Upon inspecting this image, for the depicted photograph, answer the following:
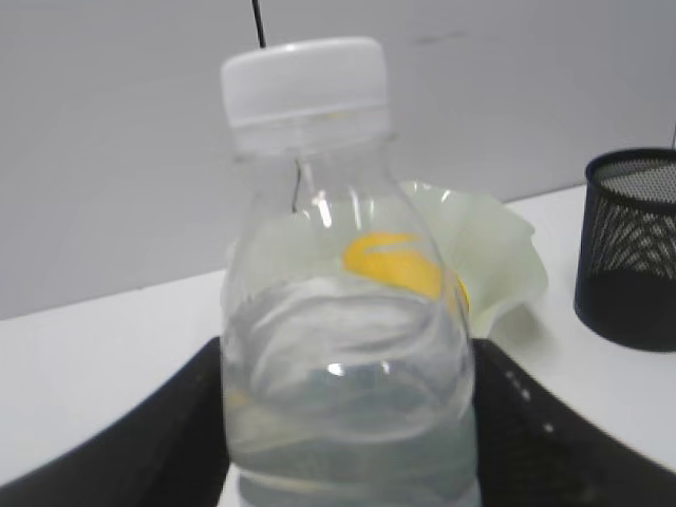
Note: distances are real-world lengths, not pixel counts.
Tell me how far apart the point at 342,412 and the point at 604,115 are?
0.499m

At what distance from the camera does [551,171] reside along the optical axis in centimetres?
50.9

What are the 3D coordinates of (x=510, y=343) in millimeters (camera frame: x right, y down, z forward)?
(109, 69, 329)

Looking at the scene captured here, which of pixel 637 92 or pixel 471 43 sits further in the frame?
pixel 637 92

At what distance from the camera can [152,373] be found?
0.340 meters

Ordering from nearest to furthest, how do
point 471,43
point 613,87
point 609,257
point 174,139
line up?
point 609,257
point 174,139
point 471,43
point 613,87

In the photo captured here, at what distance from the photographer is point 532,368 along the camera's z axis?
310 mm

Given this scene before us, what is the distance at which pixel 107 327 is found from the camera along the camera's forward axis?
388 millimetres

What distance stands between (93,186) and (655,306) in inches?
14.84

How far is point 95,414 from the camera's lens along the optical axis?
31.4 cm

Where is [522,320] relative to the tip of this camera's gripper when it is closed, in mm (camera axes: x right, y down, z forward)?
(120, 22, 227)

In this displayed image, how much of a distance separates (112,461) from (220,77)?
1.101 ft

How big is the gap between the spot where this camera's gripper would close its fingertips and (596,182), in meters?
0.238

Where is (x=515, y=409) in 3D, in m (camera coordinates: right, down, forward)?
(0.029, 0.029, 0.086)

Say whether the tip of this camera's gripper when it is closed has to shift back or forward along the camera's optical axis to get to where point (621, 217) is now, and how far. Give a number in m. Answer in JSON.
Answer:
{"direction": "forward", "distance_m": 0.165}

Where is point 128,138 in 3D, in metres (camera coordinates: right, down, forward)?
(-0.150, -0.069, 0.375)

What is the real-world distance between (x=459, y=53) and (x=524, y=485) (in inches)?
15.88

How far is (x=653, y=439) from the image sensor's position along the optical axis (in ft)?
0.853

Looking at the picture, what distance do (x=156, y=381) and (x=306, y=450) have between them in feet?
0.880

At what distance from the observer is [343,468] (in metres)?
0.092

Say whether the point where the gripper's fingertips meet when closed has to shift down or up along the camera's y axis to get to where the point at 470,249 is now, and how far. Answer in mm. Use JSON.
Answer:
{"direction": "up", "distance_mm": 24}

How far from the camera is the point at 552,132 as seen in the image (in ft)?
1.607

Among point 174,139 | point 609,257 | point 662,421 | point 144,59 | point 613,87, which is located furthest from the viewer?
point 613,87

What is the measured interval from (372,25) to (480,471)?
0.350 m

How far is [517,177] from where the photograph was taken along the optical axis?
500 mm

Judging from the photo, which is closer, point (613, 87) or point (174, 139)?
point (174, 139)

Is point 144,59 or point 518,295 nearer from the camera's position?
point 518,295
